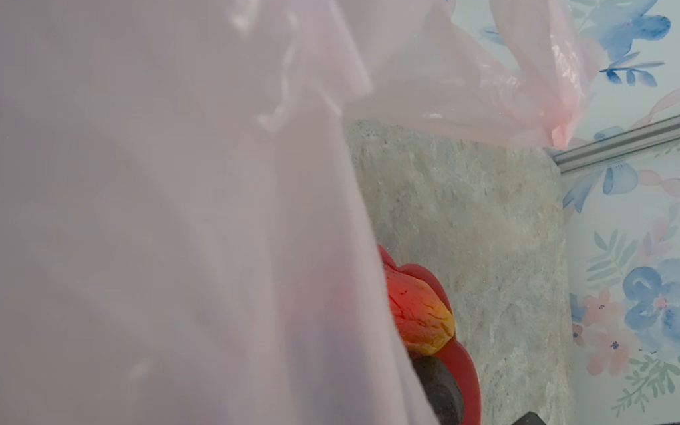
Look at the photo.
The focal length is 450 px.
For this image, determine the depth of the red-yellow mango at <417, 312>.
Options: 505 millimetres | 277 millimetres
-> 277 millimetres
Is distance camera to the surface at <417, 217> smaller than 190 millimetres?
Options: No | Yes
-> No
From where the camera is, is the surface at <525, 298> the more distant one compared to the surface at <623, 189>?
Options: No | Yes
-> No
